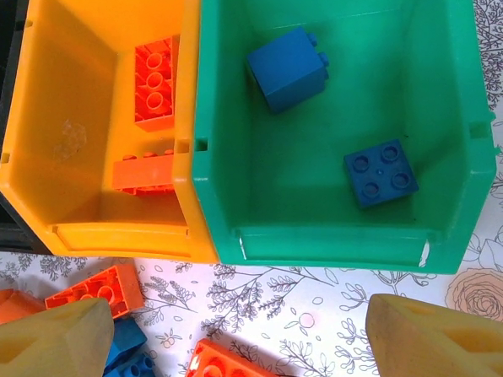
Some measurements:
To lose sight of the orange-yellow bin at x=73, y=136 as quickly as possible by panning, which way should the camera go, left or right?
right
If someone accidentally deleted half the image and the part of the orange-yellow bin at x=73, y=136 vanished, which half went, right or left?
left
